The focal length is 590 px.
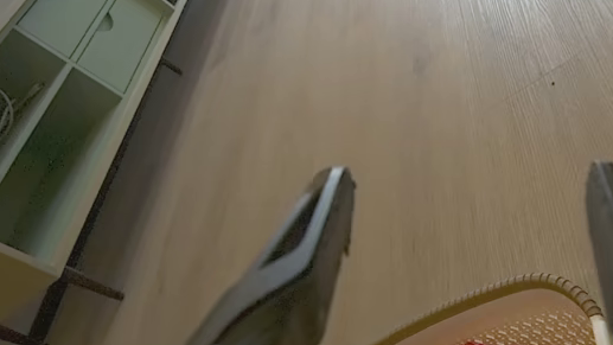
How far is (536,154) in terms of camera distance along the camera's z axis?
0.702 m

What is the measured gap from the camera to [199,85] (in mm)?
1930

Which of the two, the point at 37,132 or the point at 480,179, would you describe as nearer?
the point at 480,179

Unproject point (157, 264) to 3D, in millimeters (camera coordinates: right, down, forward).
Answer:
(-307, 192, 1434)

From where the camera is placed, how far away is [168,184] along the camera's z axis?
165.3 centimetres

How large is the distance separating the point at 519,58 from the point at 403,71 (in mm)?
277

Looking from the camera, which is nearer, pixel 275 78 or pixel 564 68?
pixel 564 68

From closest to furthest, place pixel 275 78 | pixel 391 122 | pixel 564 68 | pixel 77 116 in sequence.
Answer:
1. pixel 564 68
2. pixel 391 122
3. pixel 275 78
4. pixel 77 116

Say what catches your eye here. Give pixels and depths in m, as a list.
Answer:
- low white cabinet (26, 110): 1.588 m
- basket (429, 332): 0.481 m

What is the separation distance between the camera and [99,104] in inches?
67.08

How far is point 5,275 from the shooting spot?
138.9cm

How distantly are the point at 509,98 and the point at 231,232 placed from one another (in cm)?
64.9

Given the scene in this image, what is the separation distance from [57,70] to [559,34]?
127.9 centimetres

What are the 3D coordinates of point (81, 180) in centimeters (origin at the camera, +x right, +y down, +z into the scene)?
(-50.4, 1.0, 155.1)

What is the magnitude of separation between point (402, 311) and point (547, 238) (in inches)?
8.49

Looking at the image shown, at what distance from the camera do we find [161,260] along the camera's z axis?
1437 millimetres

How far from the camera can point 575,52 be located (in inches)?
28.75

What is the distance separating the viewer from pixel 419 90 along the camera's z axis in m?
0.990
